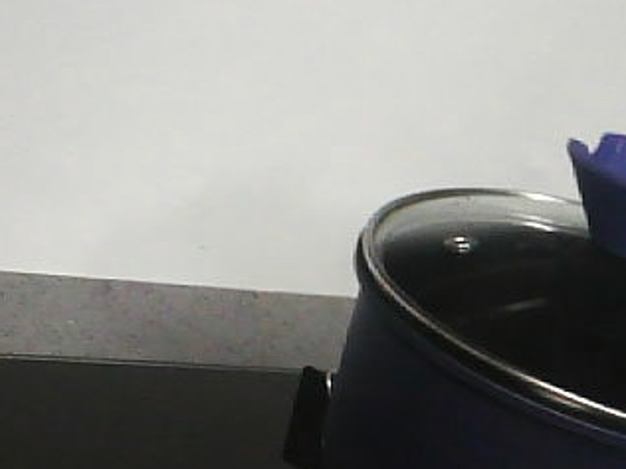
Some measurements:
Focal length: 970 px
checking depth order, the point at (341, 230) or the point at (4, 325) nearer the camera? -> The point at (4, 325).
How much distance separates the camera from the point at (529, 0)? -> About 557 millimetres.
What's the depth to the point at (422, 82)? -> About 564 millimetres.
